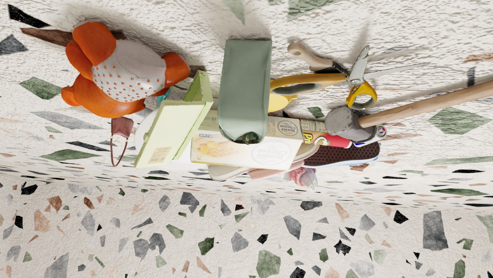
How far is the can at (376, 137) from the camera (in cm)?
79.2
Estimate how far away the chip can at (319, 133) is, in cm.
75.9
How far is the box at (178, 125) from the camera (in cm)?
59.5
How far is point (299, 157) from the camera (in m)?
0.81
